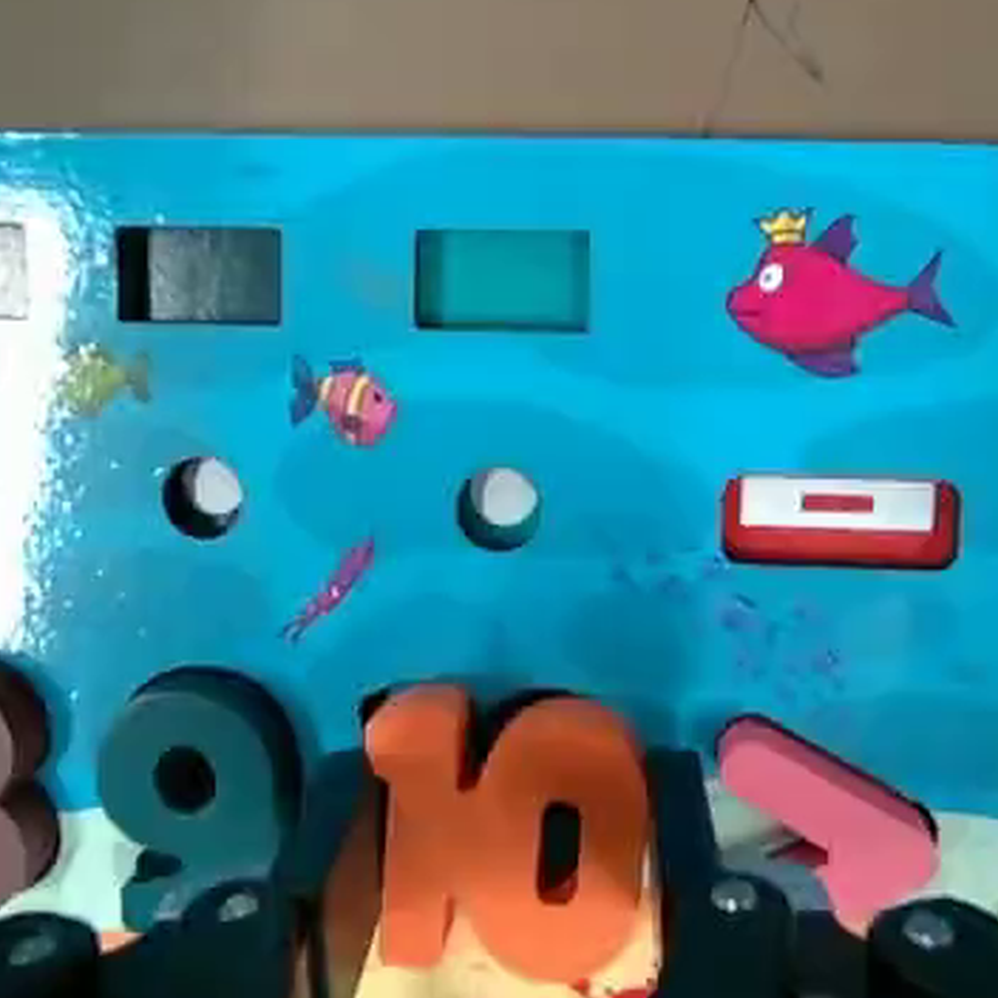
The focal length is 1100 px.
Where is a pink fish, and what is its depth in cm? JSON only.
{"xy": [355, 404], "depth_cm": 15.8}
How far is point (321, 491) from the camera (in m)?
0.159
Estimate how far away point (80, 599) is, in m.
0.164
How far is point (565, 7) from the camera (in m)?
0.155
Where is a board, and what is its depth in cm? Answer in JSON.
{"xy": [676, 432], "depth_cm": 15.5}
